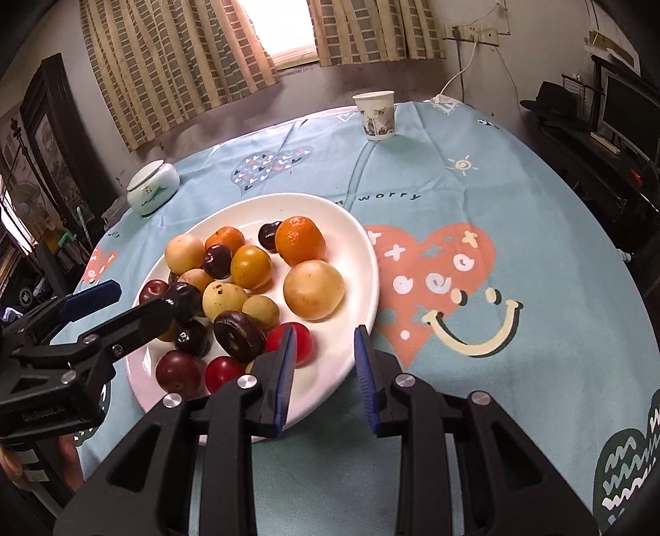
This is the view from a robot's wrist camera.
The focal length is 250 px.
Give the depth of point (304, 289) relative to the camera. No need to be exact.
18 cm

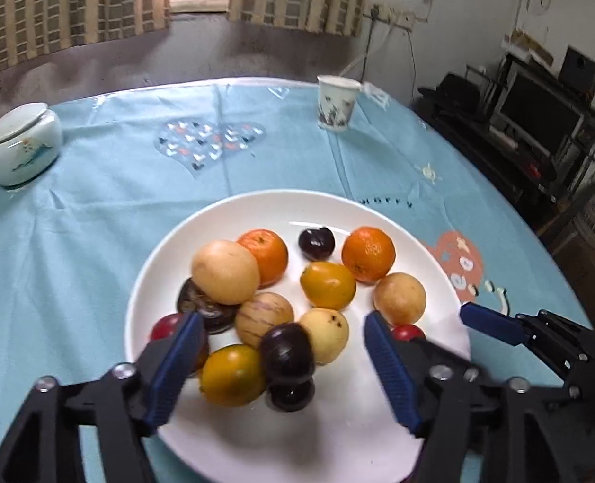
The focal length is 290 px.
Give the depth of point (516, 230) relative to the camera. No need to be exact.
35 cm

